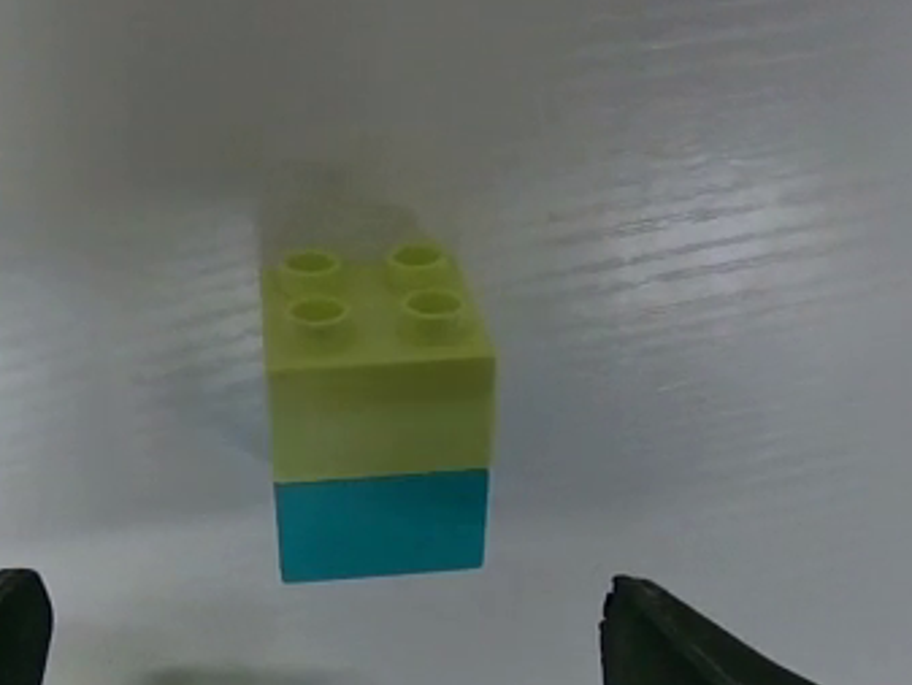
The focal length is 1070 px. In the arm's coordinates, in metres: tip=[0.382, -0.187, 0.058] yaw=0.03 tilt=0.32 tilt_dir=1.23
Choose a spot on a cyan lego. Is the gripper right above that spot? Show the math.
Cyan lego: at (388, 523)
Going straight down, the gripper lands at: (300, 550)
Gap right in the picture ≈ 0.013 m
Gap up in the picture ≈ 0.004 m
Picture right, in the arm's axes = (cos(yaw), sin(yaw)) = (cos(0.03), sin(0.03)) = (1.000, 0.030)
Picture up, in the arm's axes = (-sin(yaw), cos(yaw)) = (-0.030, 1.000)
Move = gap right × picture right + gap up × picture up = 0.013 × (1.000, 0.030) + 0.004 × (-0.030, 1.000) = (0.013, 0.004) m
Target = tip + move = (0.382, -0.187) + (0.013, 0.004) = (0.395, -0.183) m
Distance to move = √(0.013² + 0.004²) = 0.014 m
Lined up (within 0.02 m)? 0.014 < 0.02, so yes
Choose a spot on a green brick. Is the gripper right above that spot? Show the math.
Green brick: at (377, 342)
Going straight down, the gripper lands at: (300, 550)
Gap right in the picture ≈ 0.012 m
Gap up in the picture ≈ 0.031 m
Picture right, in the arm's axes = (cos(yaw), sin(yaw)) = (cos(0.03), sin(0.03)) = (1.000, 0.030)
Picture up, in the arm's axes = (-sin(yaw), cos(yaw)) = (-0.030, 1.000)
Move = gap right × picture right + gap up × picture up = 0.012 × (1.000, 0.030) + 0.031 × (-0.030, 1.000) = (0.011, 0.031) m
Target = tip + move = (0.382, -0.187) + (0.011, 0.031) = (0.393, -0.156) m
Distance to move = √(0.011² + 0.031²) = 0.033 m
Lined up (within 0.02 m)? 0.033 ≥ 0.02, so no
